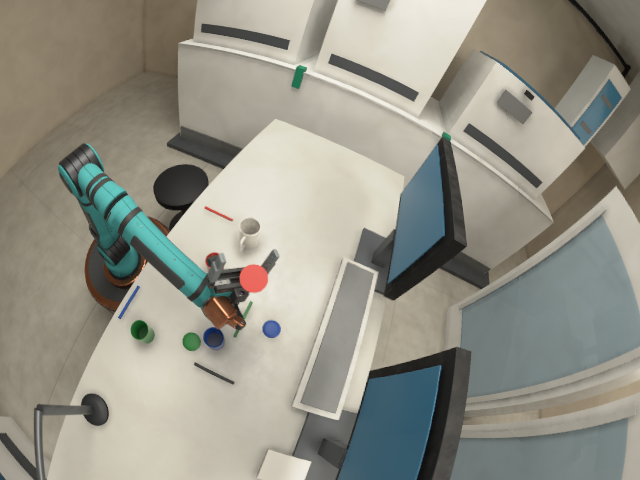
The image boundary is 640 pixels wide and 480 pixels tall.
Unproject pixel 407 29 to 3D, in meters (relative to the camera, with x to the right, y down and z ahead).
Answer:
(0.531, -1.278, 1.116)

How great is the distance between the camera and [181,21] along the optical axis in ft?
7.288

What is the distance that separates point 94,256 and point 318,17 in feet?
6.957

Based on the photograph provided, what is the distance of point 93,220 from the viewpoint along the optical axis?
0.609 m

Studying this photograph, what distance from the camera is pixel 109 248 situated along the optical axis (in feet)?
2.662

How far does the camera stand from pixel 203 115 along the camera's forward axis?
6.453ft

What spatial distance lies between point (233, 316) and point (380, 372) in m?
0.383

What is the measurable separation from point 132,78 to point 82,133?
1.578m

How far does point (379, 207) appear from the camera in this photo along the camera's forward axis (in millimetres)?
1288

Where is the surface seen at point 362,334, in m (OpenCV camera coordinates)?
(0.152, 0.338, 0.864)

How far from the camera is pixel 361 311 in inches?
35.61

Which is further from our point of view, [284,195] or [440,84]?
[440,84]

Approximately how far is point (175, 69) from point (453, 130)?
3.890m

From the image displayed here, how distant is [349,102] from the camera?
1.566 metres

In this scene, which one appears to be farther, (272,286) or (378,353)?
(378,353)

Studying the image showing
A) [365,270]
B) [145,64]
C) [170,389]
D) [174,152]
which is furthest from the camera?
[145,64]

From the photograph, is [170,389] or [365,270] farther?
[365,270]

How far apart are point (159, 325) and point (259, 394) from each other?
394 millimetres

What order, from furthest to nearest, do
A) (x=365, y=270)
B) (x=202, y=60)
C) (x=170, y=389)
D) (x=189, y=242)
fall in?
(x=202, y=60), (x=365, y=270), (x=189, y=242), (x=170, y=389)

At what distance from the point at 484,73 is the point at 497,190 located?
898 millimetres

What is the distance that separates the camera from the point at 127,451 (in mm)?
426

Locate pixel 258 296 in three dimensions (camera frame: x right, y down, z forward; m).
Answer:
(-0.215, 0.197, 0.860)

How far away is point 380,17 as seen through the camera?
3.631 ft
